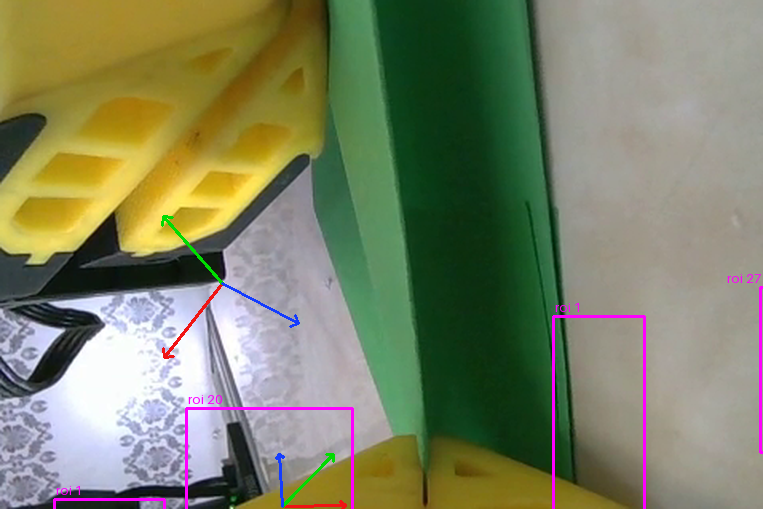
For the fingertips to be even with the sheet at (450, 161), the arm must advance 1.8 centimetres.
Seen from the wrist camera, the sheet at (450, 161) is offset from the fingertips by 0.4 centimetres right.
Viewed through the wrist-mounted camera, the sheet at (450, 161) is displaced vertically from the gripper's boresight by 4.2 centimetres up.
